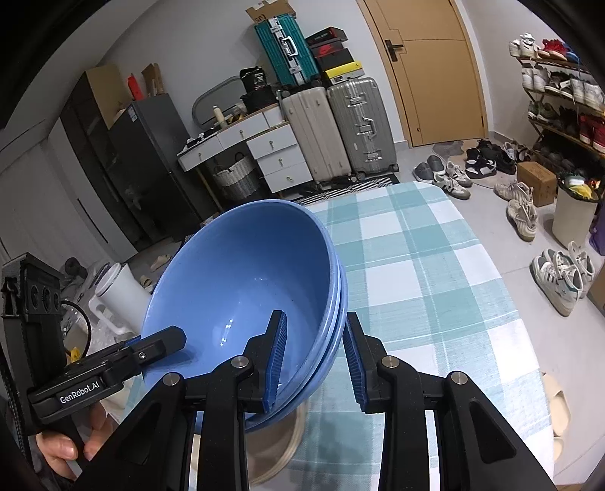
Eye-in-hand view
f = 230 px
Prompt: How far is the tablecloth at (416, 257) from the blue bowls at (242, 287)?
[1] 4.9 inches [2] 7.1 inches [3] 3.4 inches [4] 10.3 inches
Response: 4

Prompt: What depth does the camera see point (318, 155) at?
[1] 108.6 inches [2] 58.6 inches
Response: 2

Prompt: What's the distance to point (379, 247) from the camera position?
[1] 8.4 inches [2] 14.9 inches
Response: 2

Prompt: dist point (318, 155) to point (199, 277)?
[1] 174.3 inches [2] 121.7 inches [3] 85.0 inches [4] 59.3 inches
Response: 4

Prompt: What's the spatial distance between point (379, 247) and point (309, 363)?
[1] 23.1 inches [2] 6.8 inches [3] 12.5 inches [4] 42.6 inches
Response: 3

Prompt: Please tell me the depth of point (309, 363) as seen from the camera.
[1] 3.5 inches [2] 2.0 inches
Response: 1

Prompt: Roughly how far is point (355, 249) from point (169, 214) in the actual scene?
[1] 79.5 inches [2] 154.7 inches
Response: 1

